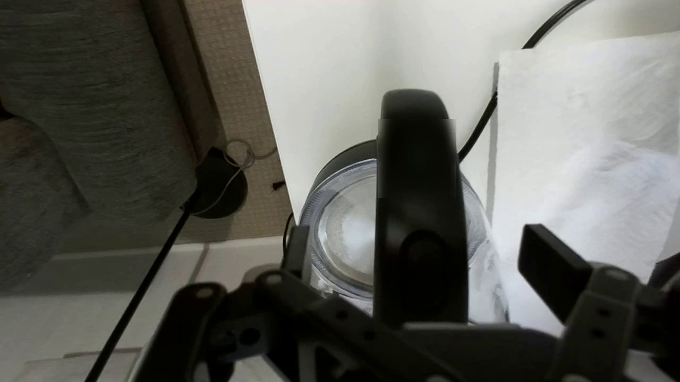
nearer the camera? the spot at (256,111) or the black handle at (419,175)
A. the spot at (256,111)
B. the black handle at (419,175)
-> B
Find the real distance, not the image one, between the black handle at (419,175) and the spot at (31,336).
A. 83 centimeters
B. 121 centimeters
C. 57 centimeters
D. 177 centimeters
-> D
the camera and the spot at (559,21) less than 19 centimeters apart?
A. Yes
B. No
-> B
